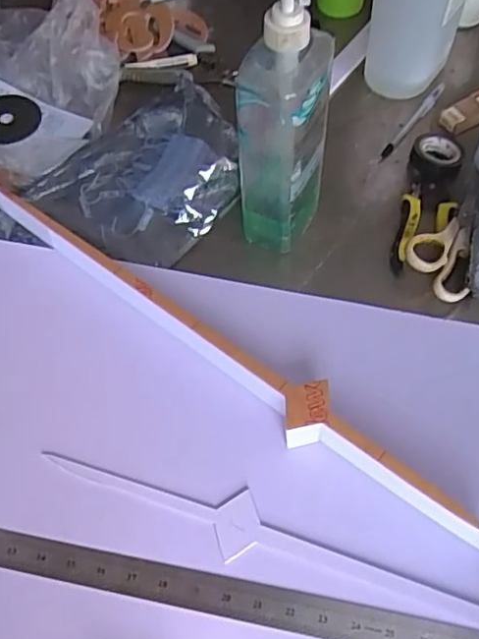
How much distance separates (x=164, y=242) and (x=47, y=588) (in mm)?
350

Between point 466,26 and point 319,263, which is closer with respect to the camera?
point 319,263

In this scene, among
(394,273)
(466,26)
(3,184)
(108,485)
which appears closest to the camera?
(108,485)

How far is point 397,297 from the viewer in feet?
2.070

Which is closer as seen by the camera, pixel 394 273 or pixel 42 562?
pixel 42 562

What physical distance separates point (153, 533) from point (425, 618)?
227 mm

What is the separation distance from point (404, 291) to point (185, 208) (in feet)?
0.829

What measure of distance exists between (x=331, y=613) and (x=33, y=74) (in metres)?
0.711

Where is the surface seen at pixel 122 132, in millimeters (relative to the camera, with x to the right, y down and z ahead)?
(-139, -222, 724)

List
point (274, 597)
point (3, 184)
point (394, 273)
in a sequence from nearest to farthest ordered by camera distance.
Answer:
point (274, 597) < point (394, 273) < point (3, 184)

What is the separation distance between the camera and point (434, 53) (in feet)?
2.353

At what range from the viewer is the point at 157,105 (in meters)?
0.713

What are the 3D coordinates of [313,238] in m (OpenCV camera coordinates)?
(0.081, -0.088, 0.654)

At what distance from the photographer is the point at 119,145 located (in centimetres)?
72.5

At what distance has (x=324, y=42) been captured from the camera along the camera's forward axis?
0.503 m

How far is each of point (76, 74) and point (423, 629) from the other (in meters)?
0.707

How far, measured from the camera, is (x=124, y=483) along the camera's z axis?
519 millimetres

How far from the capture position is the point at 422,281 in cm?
62.4

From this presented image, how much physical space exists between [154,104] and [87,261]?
211mm

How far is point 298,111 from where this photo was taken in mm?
487

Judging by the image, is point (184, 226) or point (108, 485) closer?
point (108, 485)

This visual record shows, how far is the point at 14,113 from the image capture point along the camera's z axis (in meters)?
0.779

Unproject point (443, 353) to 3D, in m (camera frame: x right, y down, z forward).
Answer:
(0.204, 0.034, 0.594)
